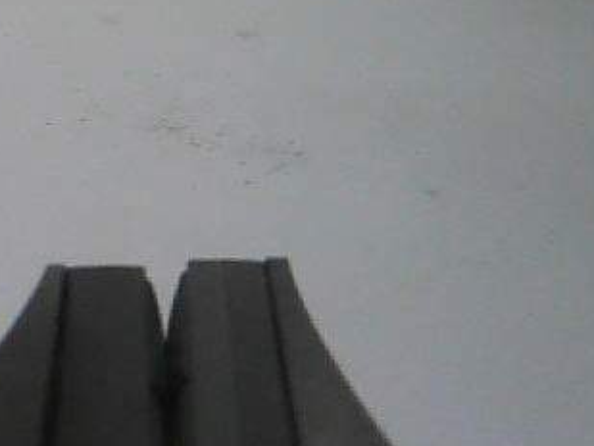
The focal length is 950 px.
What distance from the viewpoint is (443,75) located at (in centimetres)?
210.1

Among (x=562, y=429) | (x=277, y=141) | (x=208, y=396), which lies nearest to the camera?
(x=208, y=396)

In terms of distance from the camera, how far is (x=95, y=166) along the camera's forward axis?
1.736m

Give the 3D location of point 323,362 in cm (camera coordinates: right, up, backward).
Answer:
(0.4, -2.0, -14.9)

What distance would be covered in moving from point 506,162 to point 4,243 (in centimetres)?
91.9

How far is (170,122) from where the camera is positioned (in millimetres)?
1879

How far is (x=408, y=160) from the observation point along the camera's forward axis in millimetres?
1814

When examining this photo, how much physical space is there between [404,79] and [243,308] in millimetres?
1976

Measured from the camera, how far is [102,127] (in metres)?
1.850

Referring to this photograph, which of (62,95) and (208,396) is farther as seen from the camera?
(62,95)

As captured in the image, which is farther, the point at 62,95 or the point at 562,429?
the point at 62,95

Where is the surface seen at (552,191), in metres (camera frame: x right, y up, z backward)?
(0.441, 0.061, -1.762)

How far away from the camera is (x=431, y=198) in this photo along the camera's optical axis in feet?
5.626

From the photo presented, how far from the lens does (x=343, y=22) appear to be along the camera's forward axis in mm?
2313

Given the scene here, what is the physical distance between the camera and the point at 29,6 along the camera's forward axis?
2312mm

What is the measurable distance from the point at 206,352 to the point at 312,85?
6.313ft

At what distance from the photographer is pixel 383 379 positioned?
1357 mm

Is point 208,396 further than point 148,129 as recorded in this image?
No

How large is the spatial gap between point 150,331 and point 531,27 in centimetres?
232.3

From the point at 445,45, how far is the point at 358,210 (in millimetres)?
721

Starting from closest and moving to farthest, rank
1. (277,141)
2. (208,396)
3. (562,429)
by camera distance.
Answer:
1. (208,396)
2. (562,429)
3. (277,141)

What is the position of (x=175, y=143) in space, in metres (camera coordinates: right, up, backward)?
(-0.228, 0.150, -1.818)

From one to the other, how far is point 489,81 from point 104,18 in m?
0.914
